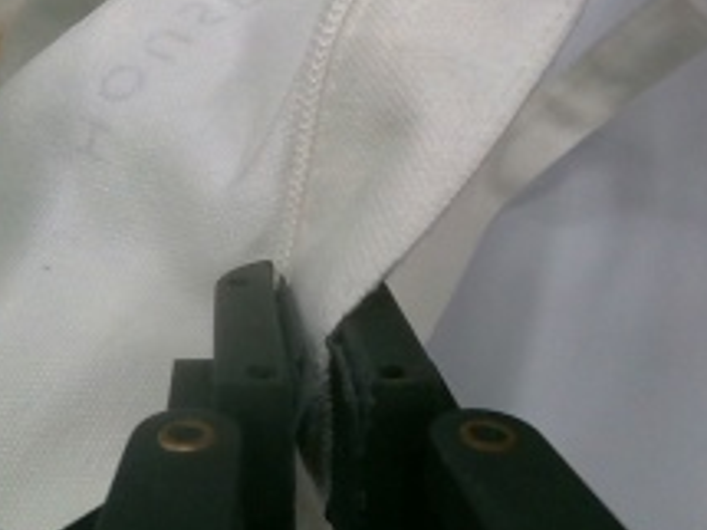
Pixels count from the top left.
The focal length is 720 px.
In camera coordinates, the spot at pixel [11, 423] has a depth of 12.9 centimeters.
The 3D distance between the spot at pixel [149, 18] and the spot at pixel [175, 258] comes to 6.0 centimeters.
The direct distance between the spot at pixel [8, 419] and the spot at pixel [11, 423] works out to 0.1 centimeters.
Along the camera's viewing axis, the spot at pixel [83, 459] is 12.6 centimeters out.
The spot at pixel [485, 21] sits 10.2 centimeters from the camera.
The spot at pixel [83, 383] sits 13.2 centimeters from the camera.
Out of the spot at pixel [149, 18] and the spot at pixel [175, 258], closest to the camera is the spot at pixel [175, 258].
